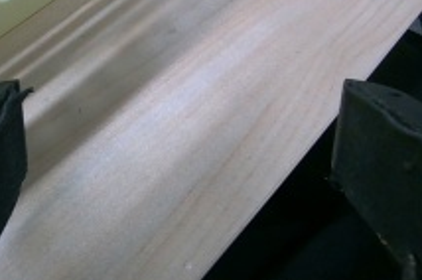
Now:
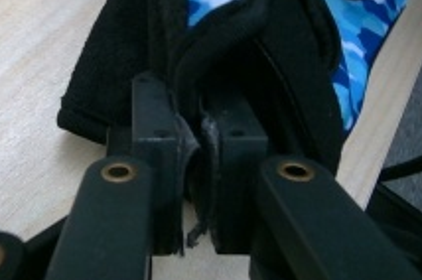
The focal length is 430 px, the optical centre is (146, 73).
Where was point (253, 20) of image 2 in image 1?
out of view
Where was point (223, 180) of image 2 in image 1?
on the gripper
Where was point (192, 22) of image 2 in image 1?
out of view
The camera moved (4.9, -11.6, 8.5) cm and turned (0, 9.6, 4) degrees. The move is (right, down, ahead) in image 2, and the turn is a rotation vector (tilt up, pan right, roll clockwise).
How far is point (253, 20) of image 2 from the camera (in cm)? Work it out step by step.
Match in image 1: out of view, so can't triangulate
Depth by eye: about 6.8 cm
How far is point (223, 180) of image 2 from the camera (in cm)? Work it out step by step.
Match in image 1: it moves with the camera, so can't triangulate
Depth by eye: about 6.9 cm
